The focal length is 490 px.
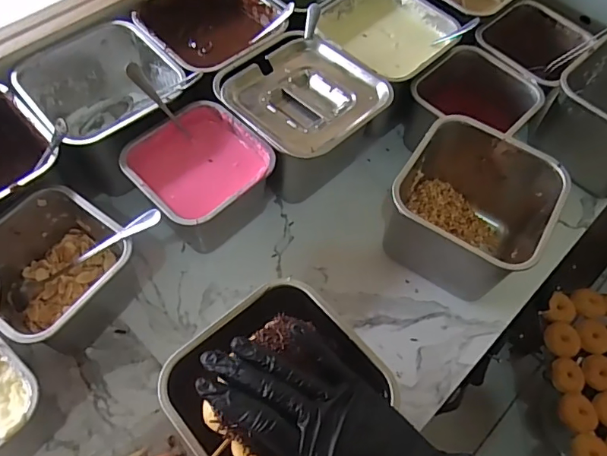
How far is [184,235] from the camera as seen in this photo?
518mm

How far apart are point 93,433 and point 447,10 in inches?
22.38

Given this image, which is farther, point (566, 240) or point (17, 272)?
point (566, 240)

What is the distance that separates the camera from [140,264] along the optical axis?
0.506 m

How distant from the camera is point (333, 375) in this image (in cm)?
31.4

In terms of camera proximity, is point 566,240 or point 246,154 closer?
point 246,154

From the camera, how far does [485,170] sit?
511mm

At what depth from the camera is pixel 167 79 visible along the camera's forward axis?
0.529 meters

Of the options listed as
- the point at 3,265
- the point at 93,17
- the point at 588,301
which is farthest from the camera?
the point at 588,301

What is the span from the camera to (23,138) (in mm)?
514

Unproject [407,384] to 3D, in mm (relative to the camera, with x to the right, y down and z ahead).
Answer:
(98, 147, 462)

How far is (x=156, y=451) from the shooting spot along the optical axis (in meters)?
0.424

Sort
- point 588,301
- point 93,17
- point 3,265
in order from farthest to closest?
point 588,301 > point 93,17 > point 3,265

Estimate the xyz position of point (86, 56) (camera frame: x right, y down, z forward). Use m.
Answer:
(-0.233, -0.184, 0.526)

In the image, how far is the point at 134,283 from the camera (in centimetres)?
49.6

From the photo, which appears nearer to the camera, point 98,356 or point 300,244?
point 98,356

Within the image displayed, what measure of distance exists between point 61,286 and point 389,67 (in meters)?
0.408

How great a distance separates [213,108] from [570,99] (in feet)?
1.227

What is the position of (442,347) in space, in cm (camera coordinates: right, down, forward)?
(13.6, 11.7, 48.3)

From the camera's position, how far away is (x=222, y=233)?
50.6 cm

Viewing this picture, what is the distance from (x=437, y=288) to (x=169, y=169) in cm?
29.6

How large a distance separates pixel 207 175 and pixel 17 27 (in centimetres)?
25.4

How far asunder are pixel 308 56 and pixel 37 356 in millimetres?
397
